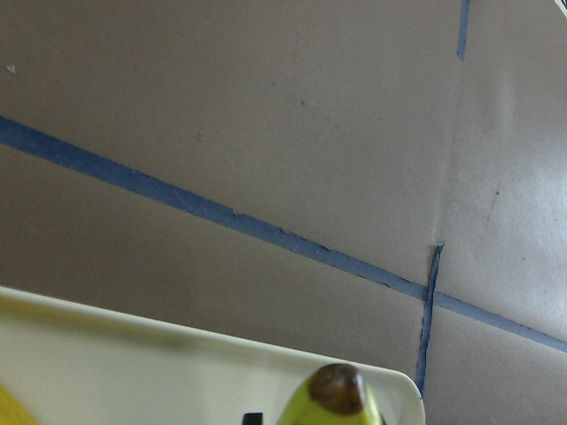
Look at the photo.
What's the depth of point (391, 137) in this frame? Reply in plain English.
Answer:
Around 0.287 meters.
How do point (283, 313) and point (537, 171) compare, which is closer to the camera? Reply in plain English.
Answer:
Looks like point (283, 313).
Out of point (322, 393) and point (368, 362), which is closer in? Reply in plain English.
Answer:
point (322, 393)
